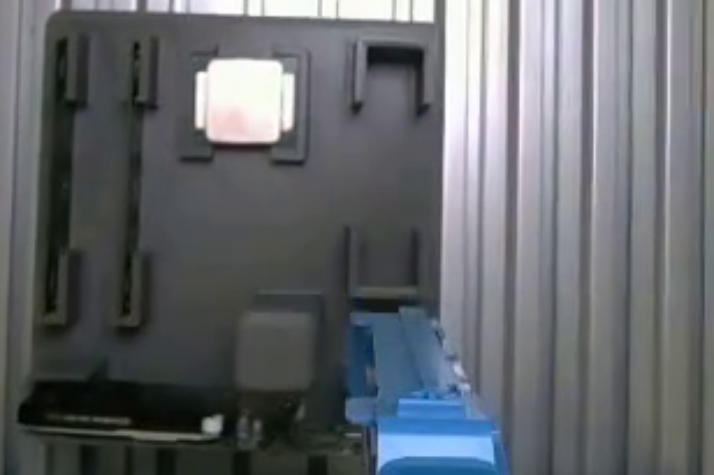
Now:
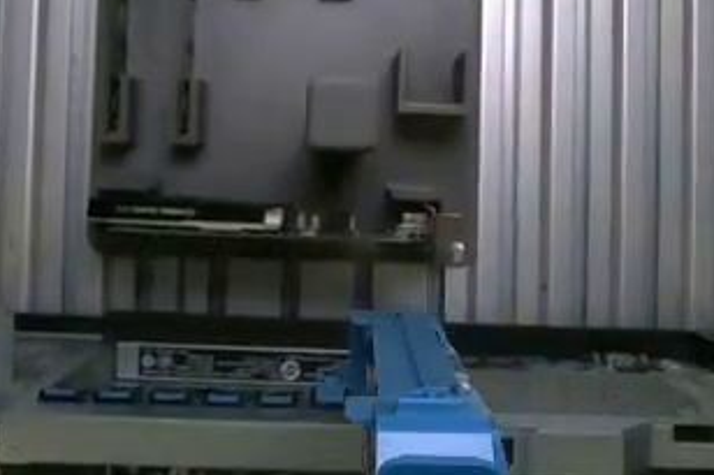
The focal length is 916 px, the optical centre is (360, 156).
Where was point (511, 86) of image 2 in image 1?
[473, 257]
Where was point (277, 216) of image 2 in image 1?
[216, 423]
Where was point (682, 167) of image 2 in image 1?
[653, 335]
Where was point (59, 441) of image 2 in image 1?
out of view
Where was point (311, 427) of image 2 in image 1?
out of view
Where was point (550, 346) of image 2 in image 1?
out of view
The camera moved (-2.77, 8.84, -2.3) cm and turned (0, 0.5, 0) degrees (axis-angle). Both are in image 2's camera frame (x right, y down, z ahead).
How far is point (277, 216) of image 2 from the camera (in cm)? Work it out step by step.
Same point in image 1: (216, 423)
Lens distortion: small
Corrected for the turn = (216, 423) rotated by (0, -0.5, 0) degrees = (208, 423)
Disparity in y = 423 - 216 = 207 px
Pixels from centre = 423 - 156 = 267 px
Depth = (focal length * move down - pixels from centre * move ahead) / disparity = (916 * 8.84 - 267 * (-2.3)) / 207 = (8097.44 - (-614.1)) / 207 = 8711.54 / 207 = 42.1 cm
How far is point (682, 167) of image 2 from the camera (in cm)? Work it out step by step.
Same point in image 1: (653, 335)
Lens distortion: small
Corrected for the turn = (653, 335) rotated by (0, -0.5, 0) degrees = (644, 335)
Disparity in y = 335 - 167 = 168 px
Pixels from centre = 335 - 156 = 179 px
Depth = (focal length * move down - pixels from centre * move ahead) / disparity = (916 * 8.84 - 179 * (-2.3)) / 168 = (8097.44 - (-411.7)) / 168 = 8509.14 / 168 = 50.6 cm
